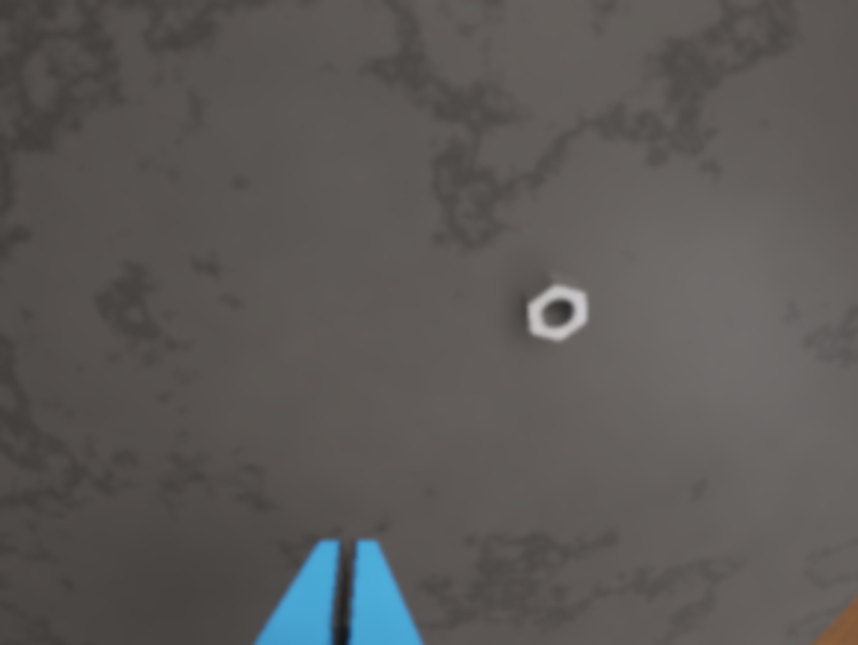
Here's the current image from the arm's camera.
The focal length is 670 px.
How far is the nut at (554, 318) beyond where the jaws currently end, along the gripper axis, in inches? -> 3.0 inches.
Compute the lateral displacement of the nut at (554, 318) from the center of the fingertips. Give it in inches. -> Right 2.2 inches.
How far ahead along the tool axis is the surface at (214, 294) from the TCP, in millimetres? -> 69 millimetres.
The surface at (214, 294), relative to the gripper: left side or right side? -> Left.
